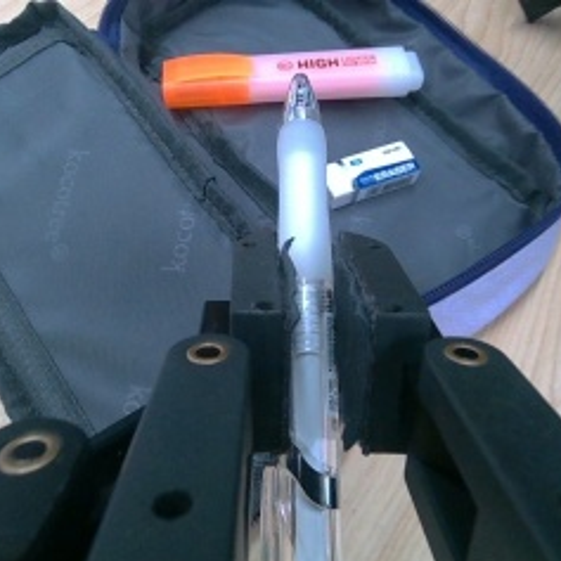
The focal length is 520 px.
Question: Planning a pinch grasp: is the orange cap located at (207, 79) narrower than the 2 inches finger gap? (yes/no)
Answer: Yes

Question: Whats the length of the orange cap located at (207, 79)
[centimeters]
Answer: 3.8 centimeters

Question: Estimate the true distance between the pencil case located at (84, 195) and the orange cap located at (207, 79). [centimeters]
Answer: 8.2 centimeters

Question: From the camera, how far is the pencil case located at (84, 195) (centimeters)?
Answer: 19.3 centimeters

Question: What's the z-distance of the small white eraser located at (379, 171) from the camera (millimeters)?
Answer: 222 millimeters

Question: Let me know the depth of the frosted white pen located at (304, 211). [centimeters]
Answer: 11.2 centimeters

